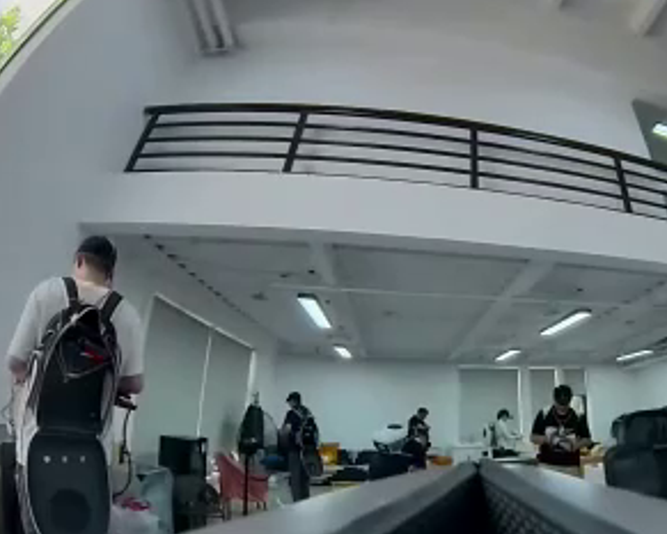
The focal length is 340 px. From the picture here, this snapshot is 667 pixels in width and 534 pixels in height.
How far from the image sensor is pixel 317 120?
314.2 centimetres

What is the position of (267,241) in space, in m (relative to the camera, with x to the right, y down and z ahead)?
(-0.602, -0.227, 3.297)

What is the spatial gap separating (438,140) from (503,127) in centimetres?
62.7

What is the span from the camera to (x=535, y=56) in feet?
10.440

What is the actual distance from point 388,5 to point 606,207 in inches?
137.42

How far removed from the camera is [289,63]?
3.588 meters

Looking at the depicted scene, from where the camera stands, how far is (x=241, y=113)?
3290 mm

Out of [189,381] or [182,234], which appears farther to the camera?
[189,381]

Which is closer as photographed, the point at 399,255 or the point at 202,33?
the point at 399,255

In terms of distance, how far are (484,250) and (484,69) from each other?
229.5 centimetres

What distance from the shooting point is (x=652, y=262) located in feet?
6.497

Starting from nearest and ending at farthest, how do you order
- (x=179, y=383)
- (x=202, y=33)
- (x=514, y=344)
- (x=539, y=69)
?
1. (x=539, y=69)
2. (x=202, y=33)
3. (x=179, y=383)
4. (x=514, y=344)

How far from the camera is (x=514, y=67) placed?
10.565 feet

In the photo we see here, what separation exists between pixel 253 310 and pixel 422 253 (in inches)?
128.75

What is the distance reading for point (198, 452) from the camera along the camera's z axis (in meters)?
3.788

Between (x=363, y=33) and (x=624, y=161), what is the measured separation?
3157mm

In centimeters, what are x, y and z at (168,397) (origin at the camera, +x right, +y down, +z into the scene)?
(-207.5, 151.0, 420.0)

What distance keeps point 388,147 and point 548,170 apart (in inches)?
57.14

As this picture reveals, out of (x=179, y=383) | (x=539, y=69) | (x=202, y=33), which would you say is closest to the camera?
(x=539, y=69)

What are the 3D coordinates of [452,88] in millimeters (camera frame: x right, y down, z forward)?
(1085, -1851, 3175)

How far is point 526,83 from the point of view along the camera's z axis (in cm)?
312.2

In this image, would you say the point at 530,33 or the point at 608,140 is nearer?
the point at 608,140

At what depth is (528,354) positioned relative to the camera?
16.947ft
